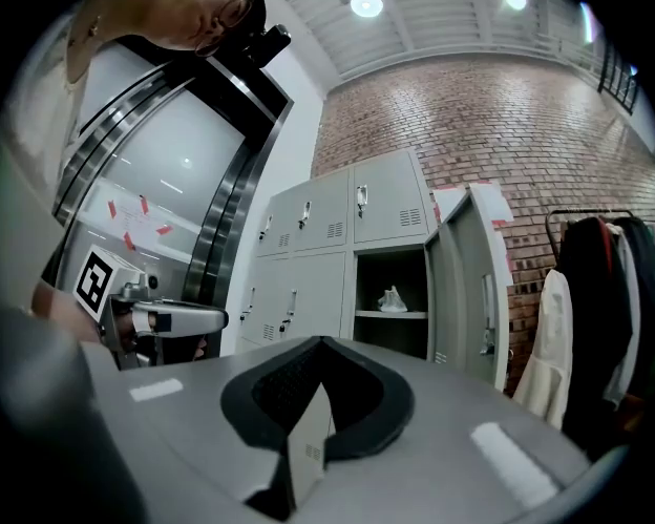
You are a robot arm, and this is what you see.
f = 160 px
Input: Determine the additional camera distance of the surface at (368,130) over the surface at (411,162).
[A] 1.62m [B] 0.36m [C] 0.76m [D] 0.17m
Output: [C]
Input: Less than 1.6m between the lens and the surface at (256,193)?
[A] Yes [B] No
Output: [A]
Input: How far does the surface at (303,325) sit from the surface at (393,169)?
[A] 1.06m [B] 0.73m
Output: [B]
